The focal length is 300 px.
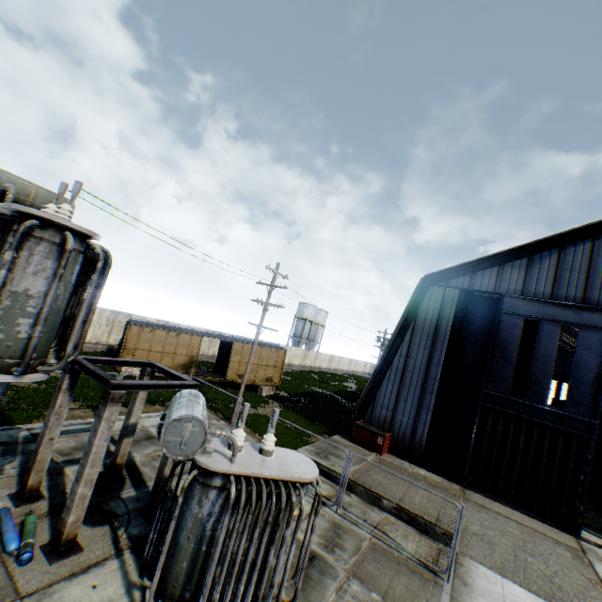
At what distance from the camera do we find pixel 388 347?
19141 millimetres

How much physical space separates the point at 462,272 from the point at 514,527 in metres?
12.7

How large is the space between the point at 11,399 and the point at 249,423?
35.5 feet

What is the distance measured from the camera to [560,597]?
956 centimetres

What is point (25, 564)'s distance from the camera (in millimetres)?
5949

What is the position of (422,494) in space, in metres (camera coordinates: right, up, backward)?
(5.38, -8.54, -13.30)

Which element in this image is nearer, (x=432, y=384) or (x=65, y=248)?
(x=65, y=248)

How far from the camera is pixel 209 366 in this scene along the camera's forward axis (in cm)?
3231

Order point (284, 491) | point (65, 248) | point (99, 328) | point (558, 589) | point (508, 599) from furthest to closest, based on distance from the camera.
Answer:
point (99, 328), point (558, 589), point (508, 599), point (284, 491), point (65, 248)

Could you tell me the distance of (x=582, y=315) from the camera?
15.0 m

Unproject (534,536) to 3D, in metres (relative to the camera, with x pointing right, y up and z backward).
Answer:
(9.50, -9.58, -12.23)

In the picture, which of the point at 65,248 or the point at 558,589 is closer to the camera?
the point at 65,248

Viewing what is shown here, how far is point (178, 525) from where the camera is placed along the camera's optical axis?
592 centimetres

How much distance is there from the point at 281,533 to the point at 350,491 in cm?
764

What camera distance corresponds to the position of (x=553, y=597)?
9.38 metres

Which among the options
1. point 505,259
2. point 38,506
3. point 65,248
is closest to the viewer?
point 65,248

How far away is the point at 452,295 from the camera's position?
60.2 feet

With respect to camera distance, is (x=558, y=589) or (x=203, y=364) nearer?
(x=558, y=589)

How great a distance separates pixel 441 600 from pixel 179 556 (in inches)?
285

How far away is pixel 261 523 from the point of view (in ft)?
20.1

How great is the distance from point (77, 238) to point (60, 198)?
1.95m

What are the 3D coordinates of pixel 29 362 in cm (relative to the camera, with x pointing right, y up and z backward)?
(-446, -101, -495)

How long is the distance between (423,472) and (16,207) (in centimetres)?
1916
